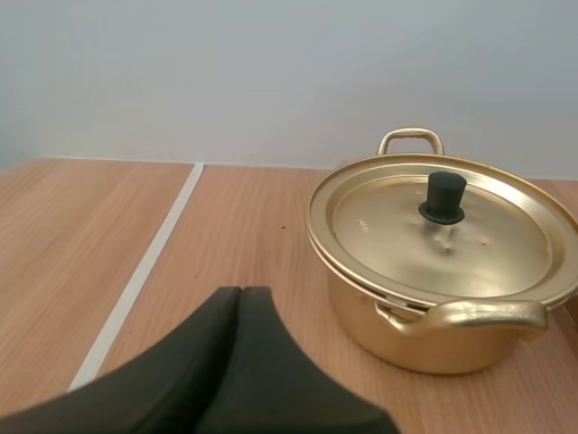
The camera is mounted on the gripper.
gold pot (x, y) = [451, 274]
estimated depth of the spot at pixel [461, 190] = 25.9 cm.
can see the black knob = Y.
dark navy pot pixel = Not in frame.
